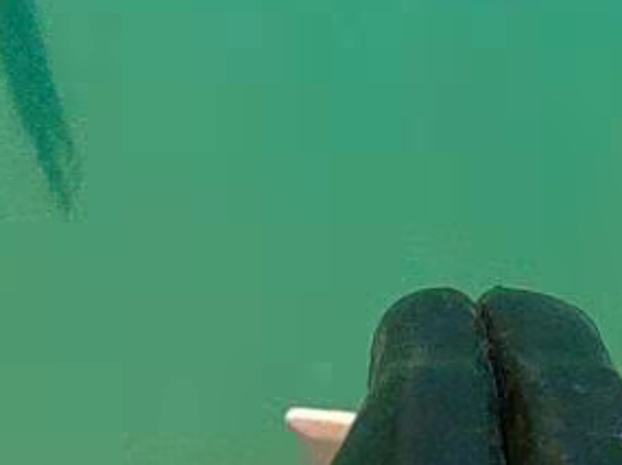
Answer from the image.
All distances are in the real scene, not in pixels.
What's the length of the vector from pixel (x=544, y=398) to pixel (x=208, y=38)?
Estimated: 11.6 centimetres.

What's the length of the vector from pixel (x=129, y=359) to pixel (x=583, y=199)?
Estimated: 10.3 centimetres.

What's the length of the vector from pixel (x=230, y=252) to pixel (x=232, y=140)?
Estimated: 2.4 centimetres.

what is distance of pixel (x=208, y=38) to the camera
Pixel (x=208, y=38) sits about 16.8 centimetres away.

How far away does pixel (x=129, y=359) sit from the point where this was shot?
Depth: 19.5 centimetres.

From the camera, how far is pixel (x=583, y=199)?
Roughly 18.5 centimetres from the viewpoint.

